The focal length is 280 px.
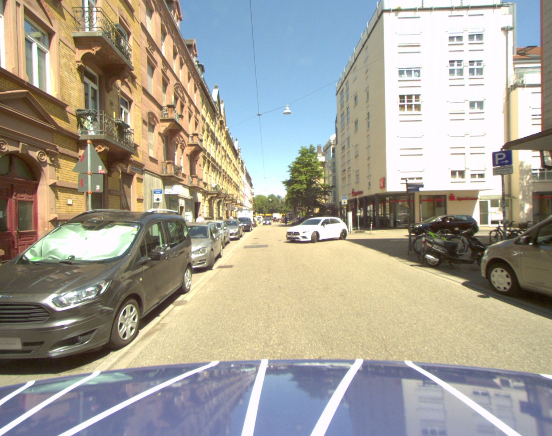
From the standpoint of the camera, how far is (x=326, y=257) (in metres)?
11.0

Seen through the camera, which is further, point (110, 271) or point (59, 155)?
point (59, 155)

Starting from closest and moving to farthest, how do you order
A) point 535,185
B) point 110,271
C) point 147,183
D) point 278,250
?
point 110,271, point 278,250, point 147,183, point 535,185

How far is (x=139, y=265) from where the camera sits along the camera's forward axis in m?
3.54

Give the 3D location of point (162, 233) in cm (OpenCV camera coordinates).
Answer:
(-205, 27, 497)

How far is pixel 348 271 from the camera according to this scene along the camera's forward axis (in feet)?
27.2

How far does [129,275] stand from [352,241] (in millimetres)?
14925

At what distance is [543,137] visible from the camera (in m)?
8.04

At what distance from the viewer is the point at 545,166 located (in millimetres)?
24838

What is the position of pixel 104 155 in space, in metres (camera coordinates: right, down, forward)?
(-6.85, -2.47, 10.90)

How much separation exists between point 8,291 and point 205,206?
90.6 feet

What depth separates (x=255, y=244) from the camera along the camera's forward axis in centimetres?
1672

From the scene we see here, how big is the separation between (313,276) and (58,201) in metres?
8.28

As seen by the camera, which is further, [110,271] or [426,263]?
[426,263]

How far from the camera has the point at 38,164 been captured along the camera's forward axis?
7802mm

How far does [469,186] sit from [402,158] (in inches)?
225

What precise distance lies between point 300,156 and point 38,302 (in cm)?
4639

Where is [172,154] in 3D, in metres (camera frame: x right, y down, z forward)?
(-7.25, -4.40, 19.26)

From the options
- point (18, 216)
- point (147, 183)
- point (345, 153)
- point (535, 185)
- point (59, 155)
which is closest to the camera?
point (18, 216)

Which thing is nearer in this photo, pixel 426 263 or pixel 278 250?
pixel 426 263

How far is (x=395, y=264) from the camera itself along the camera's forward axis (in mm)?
9579

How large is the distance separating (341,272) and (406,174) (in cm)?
1749

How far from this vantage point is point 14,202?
739 cm
